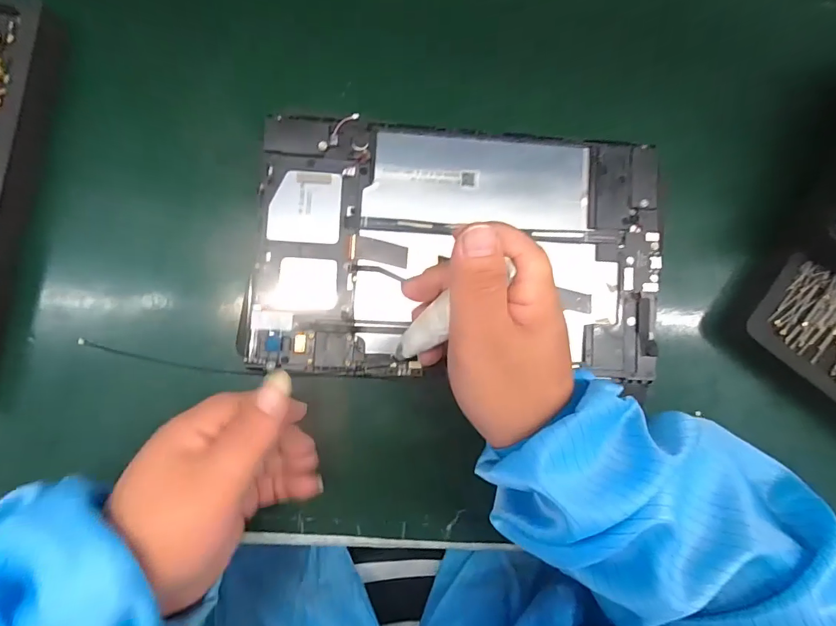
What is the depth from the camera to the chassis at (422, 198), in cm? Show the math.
Edge pixels: (258, 238), (662, 262)
Real size across the line of sight ≈ 24.1 cm
Apparent size = √((662 − 258)² + (262 − 238)²) = 405 px
Focal length ≈ 420 px
Depth = focal length × real size / apparent size = 420 × 24.1 / 405 = 25.0 cm
